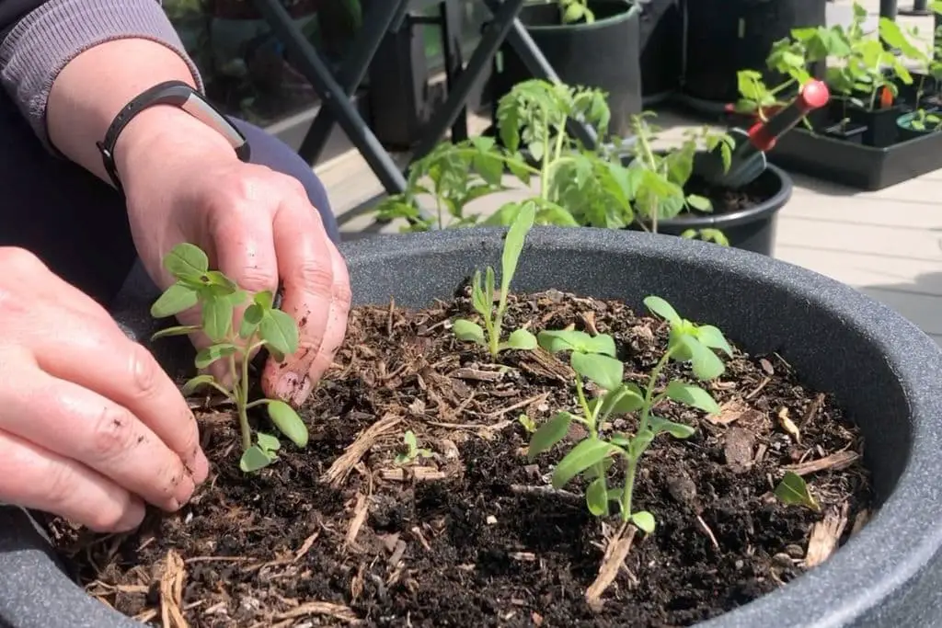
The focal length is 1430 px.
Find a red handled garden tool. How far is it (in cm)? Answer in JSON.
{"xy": [759, 141], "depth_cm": 168.9}
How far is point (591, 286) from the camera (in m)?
1.040
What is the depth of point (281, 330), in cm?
84.3
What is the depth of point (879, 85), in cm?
217.4
